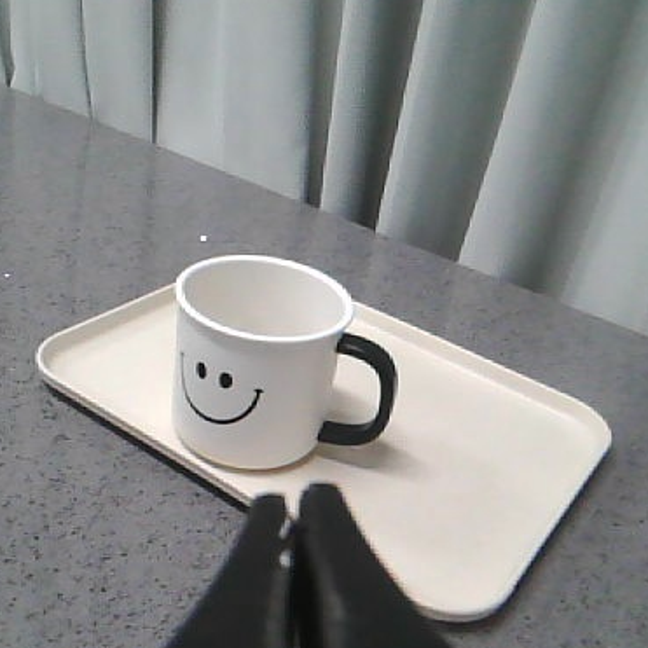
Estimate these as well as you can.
Prompt: Set the gripper width for the mug @ (262, 322): how wide is it?
1. 4.4 inches
2. 46.4 inches
3. 21.1 inches
4. 9.6 inches
Response: 1. 4.4 inches

